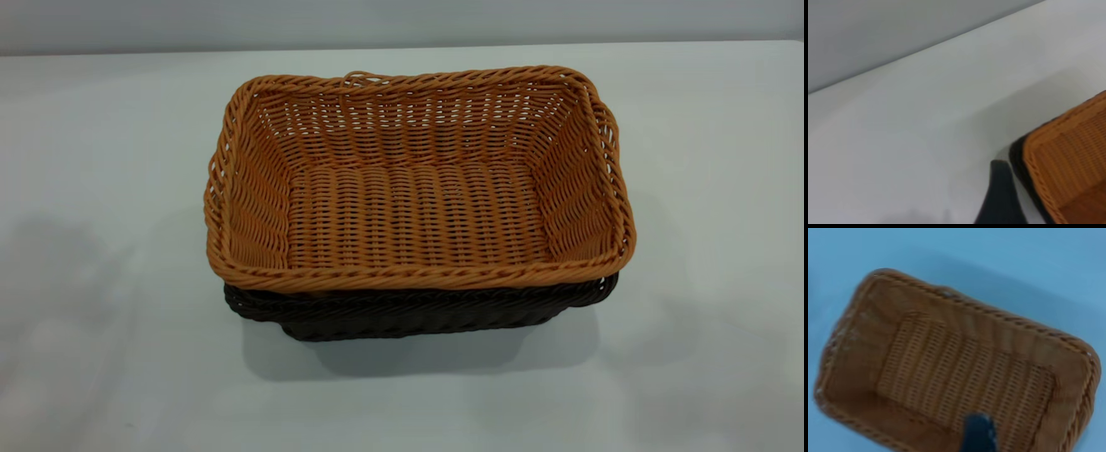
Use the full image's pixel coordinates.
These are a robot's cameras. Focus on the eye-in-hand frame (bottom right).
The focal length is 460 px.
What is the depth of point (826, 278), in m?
0.800
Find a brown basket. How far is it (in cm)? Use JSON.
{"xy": [957, 377], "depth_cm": 63.4}
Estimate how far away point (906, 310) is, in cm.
65.7
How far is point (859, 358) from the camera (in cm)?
62.8
